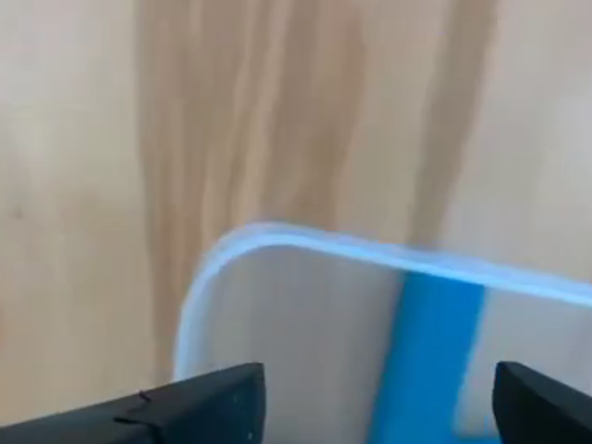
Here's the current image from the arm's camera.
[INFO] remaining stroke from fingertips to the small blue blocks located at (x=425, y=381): 7cm.
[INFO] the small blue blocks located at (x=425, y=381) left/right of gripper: Right.
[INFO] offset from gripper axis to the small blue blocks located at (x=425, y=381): 2cm right / 4cm down.
